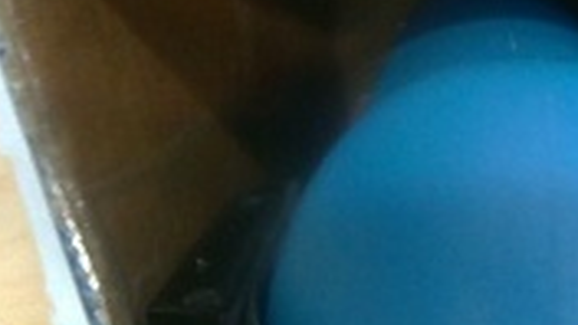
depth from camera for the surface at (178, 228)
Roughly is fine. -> about 117 millimeters
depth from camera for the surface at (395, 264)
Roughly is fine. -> about 71 millimeters
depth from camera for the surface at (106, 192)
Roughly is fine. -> about 103 millimeters
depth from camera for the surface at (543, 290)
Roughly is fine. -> about 64 millimeters
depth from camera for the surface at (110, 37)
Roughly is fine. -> about 109 millimeters
